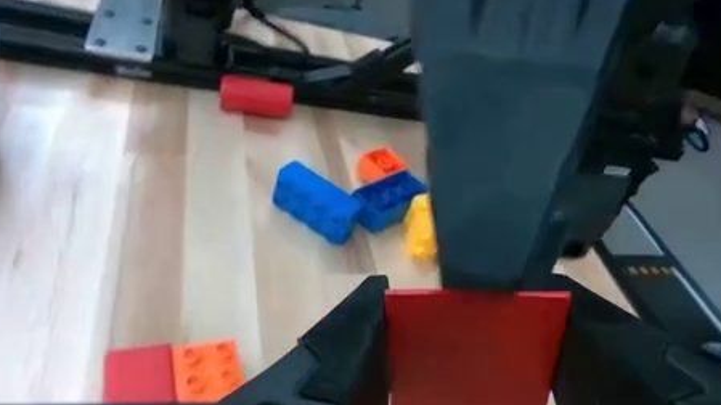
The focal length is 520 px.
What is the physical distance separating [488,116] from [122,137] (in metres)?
0.391

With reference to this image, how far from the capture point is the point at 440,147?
0.080m

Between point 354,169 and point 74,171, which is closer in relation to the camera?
point 74,171

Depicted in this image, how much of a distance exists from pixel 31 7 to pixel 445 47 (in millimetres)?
518

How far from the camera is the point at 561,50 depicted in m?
0.082

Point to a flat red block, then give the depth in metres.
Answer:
[477,360], 0.091 metres

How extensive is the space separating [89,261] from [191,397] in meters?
0.119

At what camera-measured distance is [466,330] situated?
89 mm

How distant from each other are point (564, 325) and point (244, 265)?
29.3 cm

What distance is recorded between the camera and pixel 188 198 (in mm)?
386

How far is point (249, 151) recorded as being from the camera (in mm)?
447

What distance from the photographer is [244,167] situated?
0.429 metres

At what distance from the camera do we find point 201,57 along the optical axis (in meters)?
0.482

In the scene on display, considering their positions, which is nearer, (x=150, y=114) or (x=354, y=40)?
(x=150, y=114)

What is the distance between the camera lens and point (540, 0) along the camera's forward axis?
84 mm

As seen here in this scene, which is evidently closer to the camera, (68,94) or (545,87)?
(545,87)

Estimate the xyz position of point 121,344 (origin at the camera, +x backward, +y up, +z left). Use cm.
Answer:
(-29.1, -7.6, 12.7)

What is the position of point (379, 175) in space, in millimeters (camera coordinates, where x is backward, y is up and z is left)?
(-438, 22, -17)
